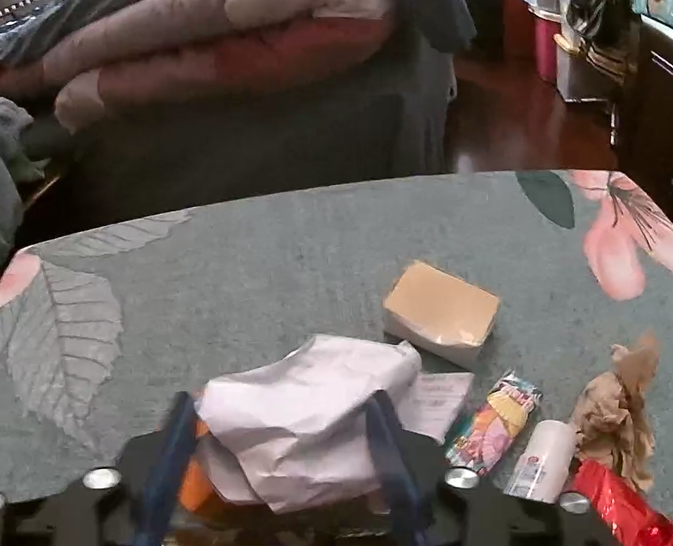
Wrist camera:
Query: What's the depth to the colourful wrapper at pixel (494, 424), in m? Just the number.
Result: 0.150
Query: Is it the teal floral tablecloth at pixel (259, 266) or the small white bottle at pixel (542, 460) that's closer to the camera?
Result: small white bottle
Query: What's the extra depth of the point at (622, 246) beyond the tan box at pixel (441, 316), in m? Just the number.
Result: 0.052
